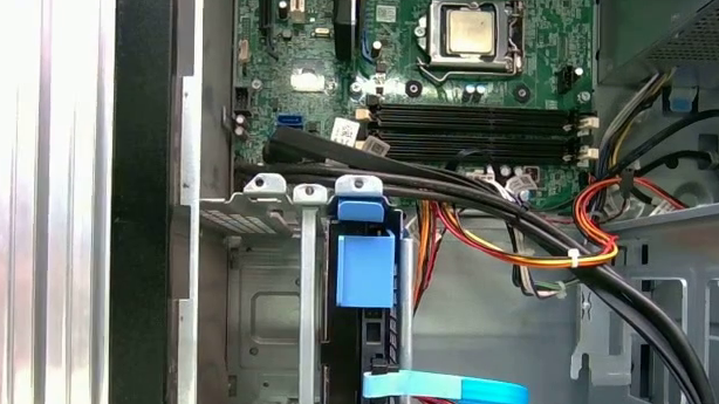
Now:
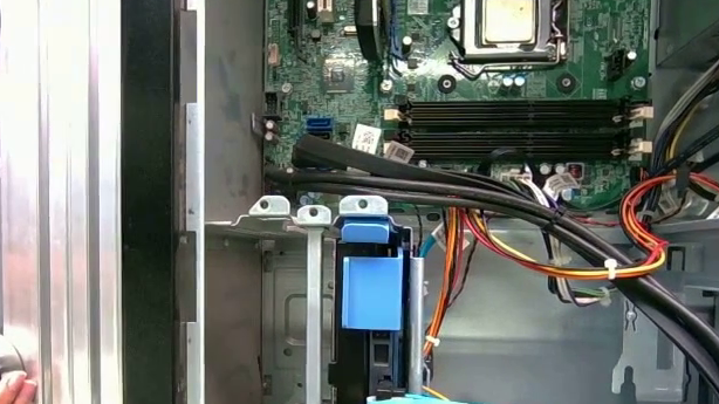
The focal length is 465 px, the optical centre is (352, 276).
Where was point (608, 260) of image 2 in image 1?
[570, 250]
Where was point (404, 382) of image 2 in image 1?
[396, 360]
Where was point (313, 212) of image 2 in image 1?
[309, 191]
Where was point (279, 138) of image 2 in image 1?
[248, 134]
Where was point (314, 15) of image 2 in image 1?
[285, 15]
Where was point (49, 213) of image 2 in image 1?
out of view
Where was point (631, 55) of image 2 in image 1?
[579, 71]
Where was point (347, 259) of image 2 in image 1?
[342, 237]
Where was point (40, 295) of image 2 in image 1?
out of view
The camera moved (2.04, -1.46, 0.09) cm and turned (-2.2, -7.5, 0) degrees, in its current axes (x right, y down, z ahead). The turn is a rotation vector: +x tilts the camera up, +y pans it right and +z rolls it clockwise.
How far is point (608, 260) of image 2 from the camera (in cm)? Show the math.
In image 1: (570, 250)
Lens distortion: small
Corrected for the turn = (570, 250) rotated by (2.2, 7.5, 0) degrees = (650, 229)
Shift in x = 650 - 608 = 42 px
Pixels from centre = 650 - 352 = 298 px
Depth = (focal length * move right - pixels from centre * move ahead) / shift = (465 * 2.04 - 298 * 0.09) / 42 = (948.6 - 26.82) / 42 = 921.78 / 42 = 21.9 cm
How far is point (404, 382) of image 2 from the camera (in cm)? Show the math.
In image 1: (396, 360)
Lens distortion: small
Corrected for the turn = (396, 360) rotated by (2.2, 7.5, 0) degrees = (458, 343)
Shift in x = 458 - 404 = 54 px
Pixels from centre = 458 - 352 = 106 px
Depth = (focal length * move right - pixels from centre * move ahead) / shift = (465 * 2.04 - 106 * 0.09) / 54 = (948.6 - 9.54) / 54 = 939.06 / 54 = 17.4 cm
